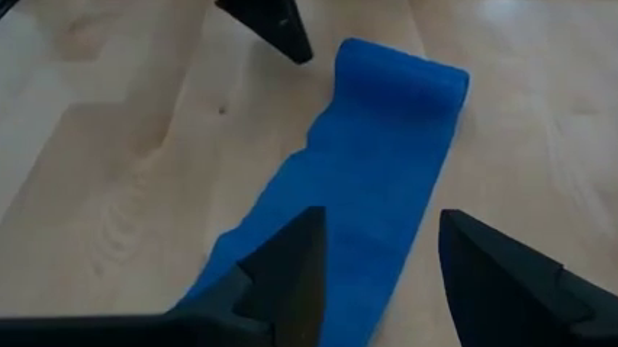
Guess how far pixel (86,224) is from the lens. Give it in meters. ~0.302m
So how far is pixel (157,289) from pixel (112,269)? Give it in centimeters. ~3.2cm
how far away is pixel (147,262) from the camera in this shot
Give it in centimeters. ~28.3cm
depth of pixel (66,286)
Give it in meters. ~0.273m
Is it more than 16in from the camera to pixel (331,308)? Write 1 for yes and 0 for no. 0
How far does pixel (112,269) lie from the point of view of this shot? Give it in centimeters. ~28.0cm
